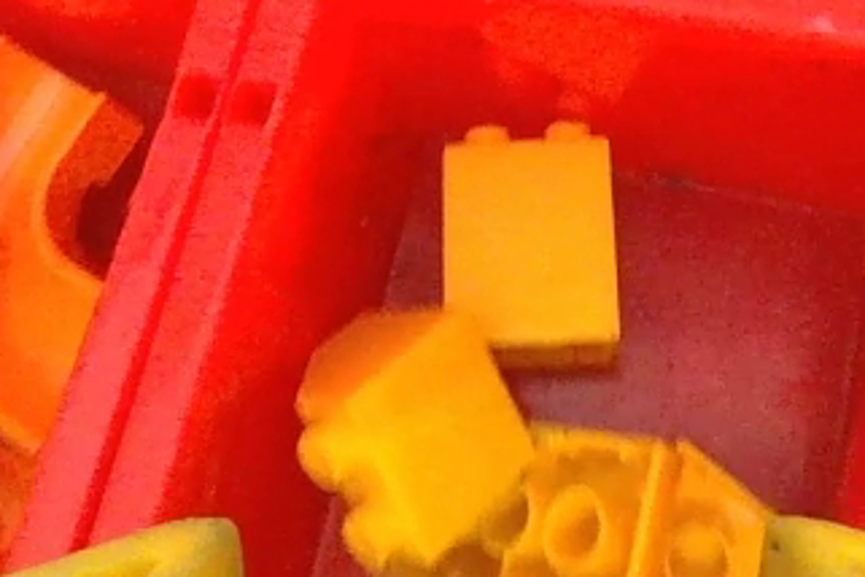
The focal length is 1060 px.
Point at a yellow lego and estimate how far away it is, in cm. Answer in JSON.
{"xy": [532, 270], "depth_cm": 19.3}
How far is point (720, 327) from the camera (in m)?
0.22
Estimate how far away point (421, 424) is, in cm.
16.9
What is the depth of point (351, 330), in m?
0.20
